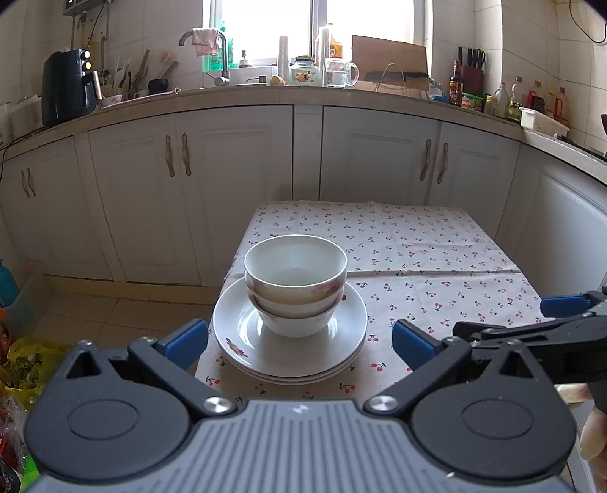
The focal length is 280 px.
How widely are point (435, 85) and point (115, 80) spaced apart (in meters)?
1.535

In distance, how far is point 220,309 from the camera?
33.0 cm

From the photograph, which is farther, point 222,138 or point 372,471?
point 222,138

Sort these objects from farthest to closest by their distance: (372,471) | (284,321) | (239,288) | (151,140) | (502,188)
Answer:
(502,188) > (151,140) > (239,288) > (284,321) > (372,471)

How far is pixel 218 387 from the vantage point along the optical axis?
0.284 metres

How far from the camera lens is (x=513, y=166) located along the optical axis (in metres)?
0.817

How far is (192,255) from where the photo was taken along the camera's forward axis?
103.9 centimetres

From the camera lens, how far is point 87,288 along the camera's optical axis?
1129mm

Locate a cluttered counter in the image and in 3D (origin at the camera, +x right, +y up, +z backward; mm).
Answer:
(304, 91), at (9, 450, -690)

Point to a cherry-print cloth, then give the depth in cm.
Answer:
[417, 258], 50.4 cm

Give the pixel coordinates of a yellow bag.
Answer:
(27, 364)

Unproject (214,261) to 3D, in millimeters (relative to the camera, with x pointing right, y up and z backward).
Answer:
(-334, -25, -1054)

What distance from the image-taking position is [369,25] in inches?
40.05

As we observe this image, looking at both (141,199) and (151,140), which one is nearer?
(151,140)

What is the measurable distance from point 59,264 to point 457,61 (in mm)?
2209

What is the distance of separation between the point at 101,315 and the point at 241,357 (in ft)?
3.879

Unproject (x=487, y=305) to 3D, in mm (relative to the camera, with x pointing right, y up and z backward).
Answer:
(308, -84, -388)

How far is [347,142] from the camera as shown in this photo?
0.814 meters

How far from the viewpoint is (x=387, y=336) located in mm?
350

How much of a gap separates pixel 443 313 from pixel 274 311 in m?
0.263
